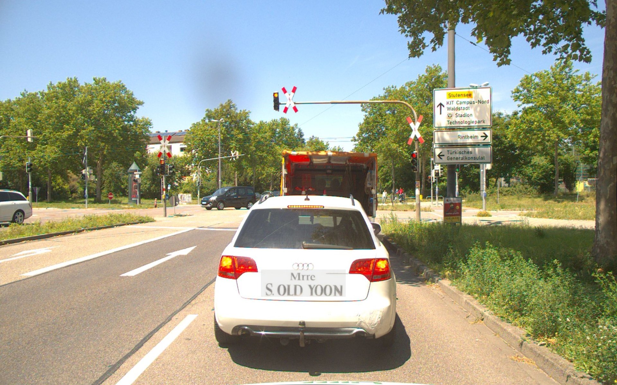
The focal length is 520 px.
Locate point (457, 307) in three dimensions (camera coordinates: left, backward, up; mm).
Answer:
(-1923, -6954, -1505)

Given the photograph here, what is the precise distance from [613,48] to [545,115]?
47.8 meters

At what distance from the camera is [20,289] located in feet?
25.7

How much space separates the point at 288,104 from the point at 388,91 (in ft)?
153

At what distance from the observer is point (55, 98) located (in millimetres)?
67749

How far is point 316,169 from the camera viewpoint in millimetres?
15025

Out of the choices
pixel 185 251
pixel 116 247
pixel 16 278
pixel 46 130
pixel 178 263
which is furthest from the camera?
pixel 46 130

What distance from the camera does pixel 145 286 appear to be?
8.20m

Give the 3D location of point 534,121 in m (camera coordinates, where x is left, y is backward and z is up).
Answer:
(-21.22, -49.87, 6.26)

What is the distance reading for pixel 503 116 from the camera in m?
66.5

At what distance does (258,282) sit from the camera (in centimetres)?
434

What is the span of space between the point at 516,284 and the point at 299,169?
9.76 meters

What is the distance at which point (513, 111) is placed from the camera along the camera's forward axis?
64.3 meters

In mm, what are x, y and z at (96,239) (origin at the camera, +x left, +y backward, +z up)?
(6742, -16108, -1473)

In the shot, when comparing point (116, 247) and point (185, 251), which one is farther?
point (116, 247)

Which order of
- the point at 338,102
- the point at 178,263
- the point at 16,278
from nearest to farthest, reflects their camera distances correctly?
the point at 16,278 < the point at 178,263 < the point at 338,102

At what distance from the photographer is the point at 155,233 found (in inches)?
723

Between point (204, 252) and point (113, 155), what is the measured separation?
5888 cm

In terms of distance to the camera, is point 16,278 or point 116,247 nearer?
point 16,278

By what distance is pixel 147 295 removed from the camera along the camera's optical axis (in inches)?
295

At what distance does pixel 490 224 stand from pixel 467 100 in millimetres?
4712

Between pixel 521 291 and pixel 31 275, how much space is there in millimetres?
8041

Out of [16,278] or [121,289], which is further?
[16,278]
